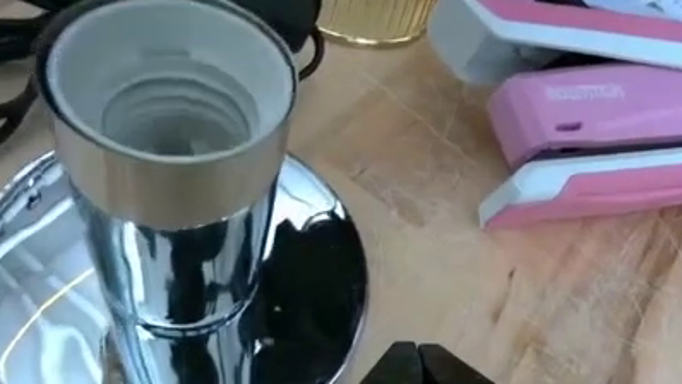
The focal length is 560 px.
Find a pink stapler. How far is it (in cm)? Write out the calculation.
Pixel: (652, 102)
Edges: (644, 17), (666, 206)
Size in pixels = sqrt((666 - 644)**2 + (206 - 17)**2) = 190 px
Real size ~ 7.1 cm
Depth = focal length * real size / size in pixels = 560 * 7.1 / 190 = 20.9 cm
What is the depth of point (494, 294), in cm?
18.1
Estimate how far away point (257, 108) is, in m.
0.096
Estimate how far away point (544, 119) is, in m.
0.183
